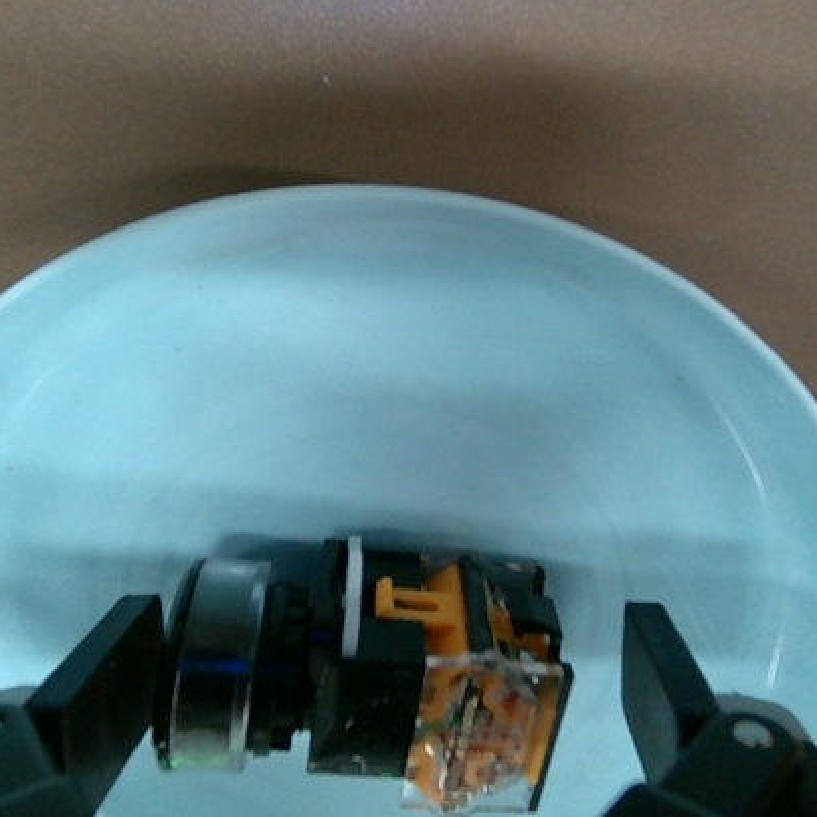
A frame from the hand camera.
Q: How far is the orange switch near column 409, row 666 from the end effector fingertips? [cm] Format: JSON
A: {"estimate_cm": 4.1}
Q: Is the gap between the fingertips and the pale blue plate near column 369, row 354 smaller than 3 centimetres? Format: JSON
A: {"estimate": false}
